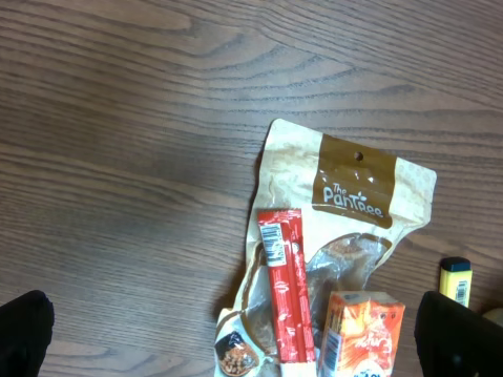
If the hand keeps moving straight where it points, how far until the fingertips are level with the orange packet at 364,319?
11.2 cm

How far past the fingertips, in the pointing direction, is the red stick pack at 280,224?
15.2 cm

Would the jaws have to travel up or down in the wrist-cam image to be aimed directly at the orange packet at 364,319?
Down

